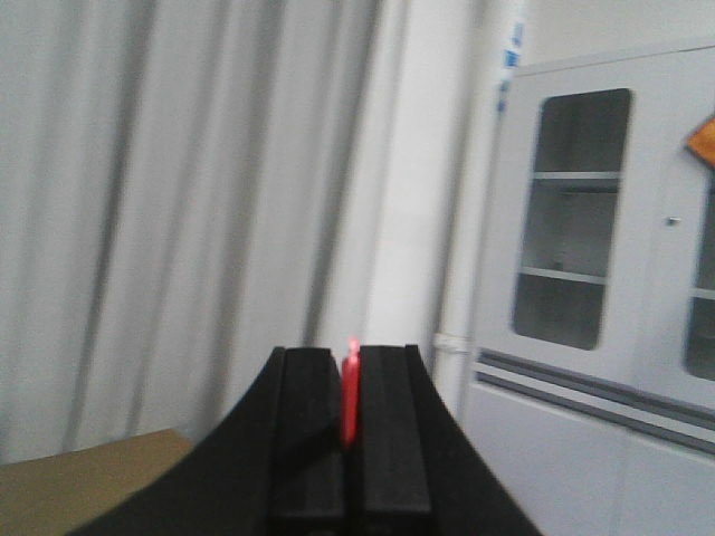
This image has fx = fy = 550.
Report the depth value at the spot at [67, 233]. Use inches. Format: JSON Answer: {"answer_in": 43.1}
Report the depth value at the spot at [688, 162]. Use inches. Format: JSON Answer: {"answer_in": 46.5}
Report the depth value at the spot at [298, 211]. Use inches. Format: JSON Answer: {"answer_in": 54.8}
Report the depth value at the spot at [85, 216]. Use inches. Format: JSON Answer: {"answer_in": 43.9}
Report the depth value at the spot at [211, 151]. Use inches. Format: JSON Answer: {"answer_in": 49.8}
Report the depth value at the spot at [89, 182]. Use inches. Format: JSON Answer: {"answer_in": 43.7}
